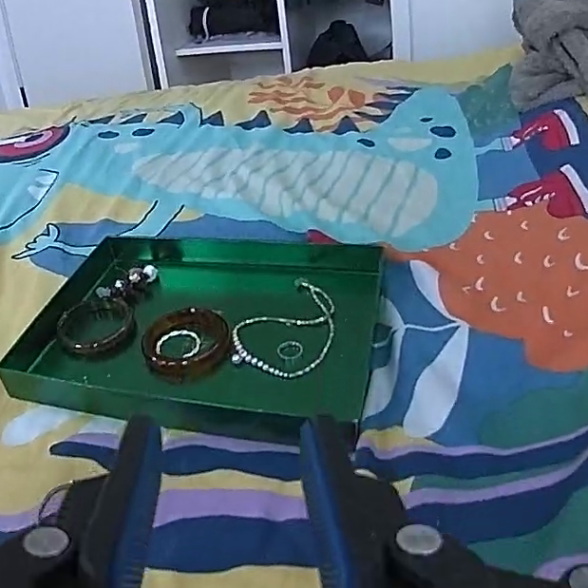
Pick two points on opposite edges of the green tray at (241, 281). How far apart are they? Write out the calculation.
Real span ≈ 30.8 cm
Opposite edges: (27, 329), (370, 346)
Apparent span = √((370 − 27)² + (346 − 329)²) = 343 px
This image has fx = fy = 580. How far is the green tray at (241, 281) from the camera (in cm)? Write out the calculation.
Depth = focal length × real span / apparent span = 580 × 30.8 / 343 = 52.1 cm
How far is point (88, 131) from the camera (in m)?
1.06
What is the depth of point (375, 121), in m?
0.90
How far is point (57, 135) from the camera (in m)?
1.09
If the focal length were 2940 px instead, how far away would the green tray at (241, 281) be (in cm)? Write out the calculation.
Depth = focal length × real span / apparent span = 2940 × 30.8 / 343 = 264.0 cm
